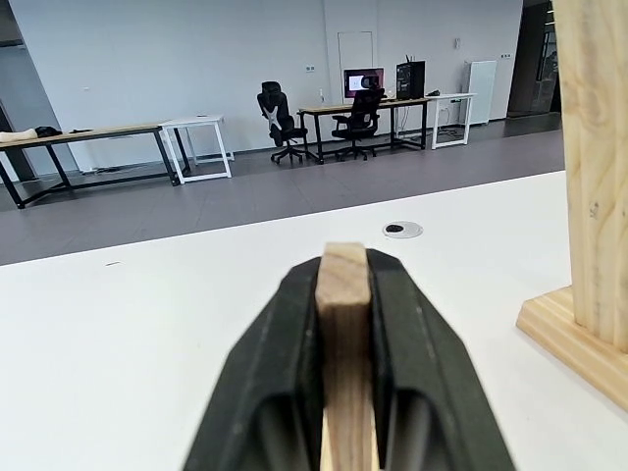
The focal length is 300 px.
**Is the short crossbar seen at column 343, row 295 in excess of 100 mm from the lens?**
nope

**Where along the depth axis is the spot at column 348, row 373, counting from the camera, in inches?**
3.0 in

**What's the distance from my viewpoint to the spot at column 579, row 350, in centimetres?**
21.8 cm

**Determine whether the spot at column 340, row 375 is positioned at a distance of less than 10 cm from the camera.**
yep

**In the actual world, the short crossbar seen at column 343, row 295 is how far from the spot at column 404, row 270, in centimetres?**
1.9 cm

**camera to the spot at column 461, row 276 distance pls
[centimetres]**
35.4 cm

